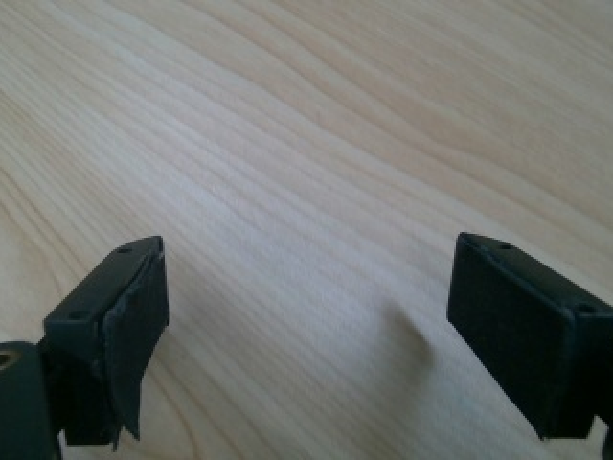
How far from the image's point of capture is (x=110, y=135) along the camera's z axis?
0.433ft

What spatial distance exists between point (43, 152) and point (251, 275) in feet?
0.255

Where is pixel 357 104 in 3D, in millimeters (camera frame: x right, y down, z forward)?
(18, -46, 154)

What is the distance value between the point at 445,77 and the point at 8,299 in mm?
167

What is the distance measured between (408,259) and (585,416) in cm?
6.5

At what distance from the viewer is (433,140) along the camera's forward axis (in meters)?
0.152

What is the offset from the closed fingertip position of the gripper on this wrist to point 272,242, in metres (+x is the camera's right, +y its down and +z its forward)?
(-0.010, -0.003, 0.012)

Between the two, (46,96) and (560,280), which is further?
(46,96)

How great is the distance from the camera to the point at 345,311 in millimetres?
119

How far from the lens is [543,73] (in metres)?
0.177

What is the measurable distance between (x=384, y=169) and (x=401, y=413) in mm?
76

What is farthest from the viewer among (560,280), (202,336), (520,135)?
(520,135)

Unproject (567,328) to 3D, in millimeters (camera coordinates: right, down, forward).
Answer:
(40, 15, 66)

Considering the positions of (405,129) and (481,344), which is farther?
(405,129)

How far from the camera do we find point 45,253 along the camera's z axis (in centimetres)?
11.2

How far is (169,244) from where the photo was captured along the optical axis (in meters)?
0.120

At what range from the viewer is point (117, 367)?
6.3 cm

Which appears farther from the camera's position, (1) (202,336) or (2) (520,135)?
(2) (520,135)

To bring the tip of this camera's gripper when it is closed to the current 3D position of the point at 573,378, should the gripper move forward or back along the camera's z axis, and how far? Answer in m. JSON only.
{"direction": "back", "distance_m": 0.045}

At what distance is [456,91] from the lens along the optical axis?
16.5 centimetres

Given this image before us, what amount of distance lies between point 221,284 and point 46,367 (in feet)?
0.195

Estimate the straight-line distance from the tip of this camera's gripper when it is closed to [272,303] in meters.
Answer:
0.018

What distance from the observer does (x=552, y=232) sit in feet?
0.467

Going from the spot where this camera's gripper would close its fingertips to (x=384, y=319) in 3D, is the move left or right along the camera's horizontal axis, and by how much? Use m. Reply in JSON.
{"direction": "right", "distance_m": 0.022}

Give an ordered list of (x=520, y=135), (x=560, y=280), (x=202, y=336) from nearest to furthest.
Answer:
(x=560, y=280)
(x=202, y=336)
(x=520, y=135)

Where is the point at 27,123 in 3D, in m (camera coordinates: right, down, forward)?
(-0.091, -0.035, 0.129)
